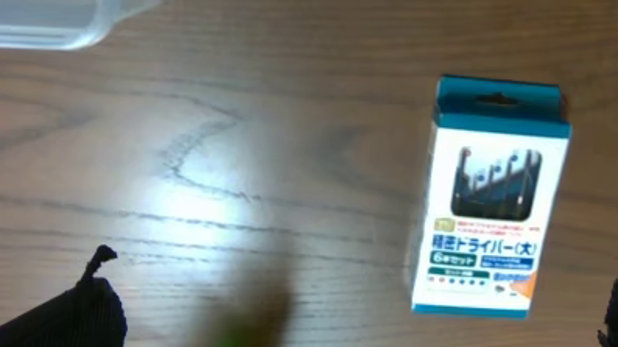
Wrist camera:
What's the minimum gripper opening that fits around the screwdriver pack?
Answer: 7.5 centimeters
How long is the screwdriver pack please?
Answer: 14.7 centimeters
